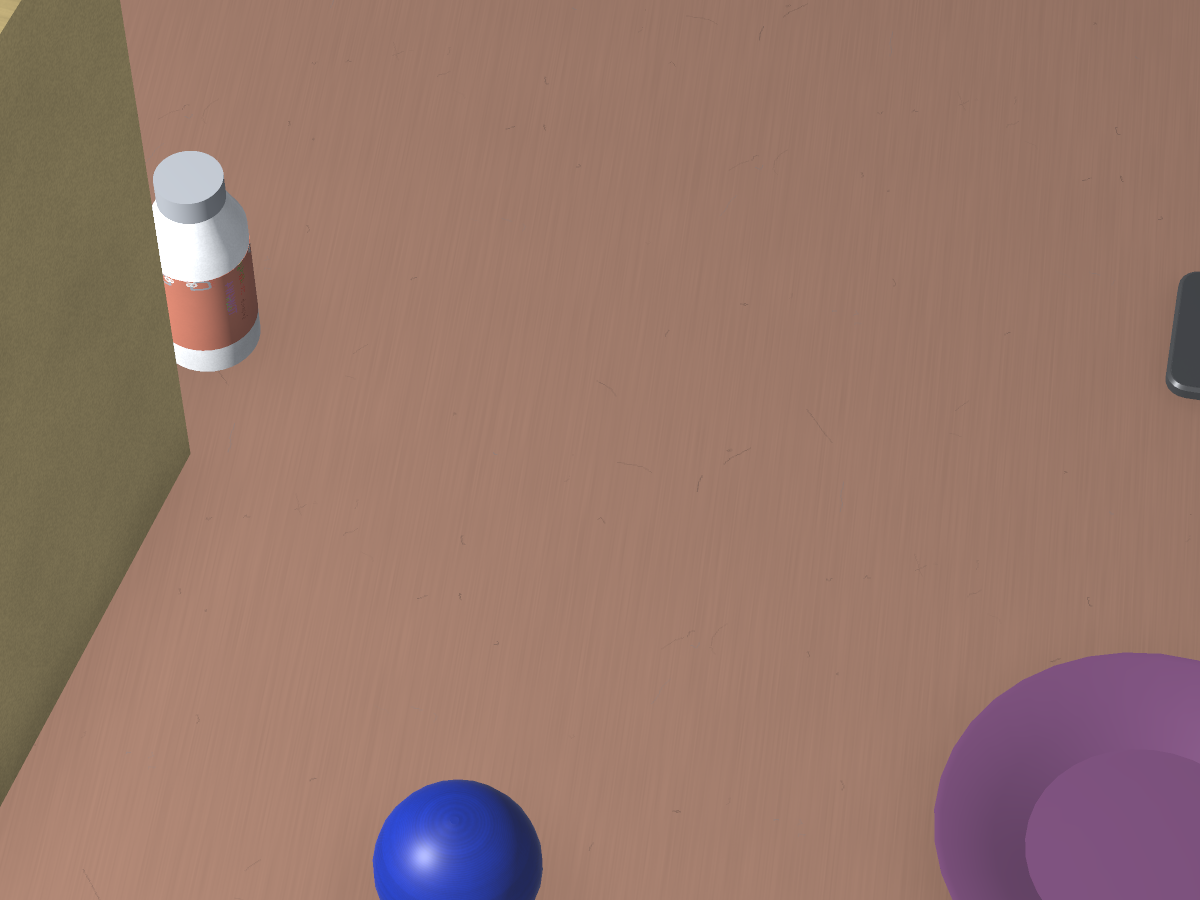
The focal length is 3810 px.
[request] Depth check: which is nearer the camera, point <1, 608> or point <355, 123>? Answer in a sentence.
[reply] Comparing how far point <1, 608> and point <355, 123> are from the camera, the nearer is point <1, 608>.
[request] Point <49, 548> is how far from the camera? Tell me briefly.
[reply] Point <49, 548> is at a depth of 5.0ft.
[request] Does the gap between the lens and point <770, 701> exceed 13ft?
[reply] No
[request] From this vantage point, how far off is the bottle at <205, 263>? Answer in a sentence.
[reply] The distance from the camera to the bottle at <205, 263> comes out to 5.3ft.
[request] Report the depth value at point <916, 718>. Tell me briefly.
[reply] The z-distance from the camera to point <916, 718> is 5.2ft.
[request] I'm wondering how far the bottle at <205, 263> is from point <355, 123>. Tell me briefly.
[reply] Between point <355, 123> and the bottle at <205, 263>, the distance is 0.6ft.
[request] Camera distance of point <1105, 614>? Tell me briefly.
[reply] Along the camera's viewing axis, point <1105, 614> is 5.3ft out.
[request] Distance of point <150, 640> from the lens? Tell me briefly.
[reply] From the viewpoint of this photo, point <150, 640> is 5.3ft away.
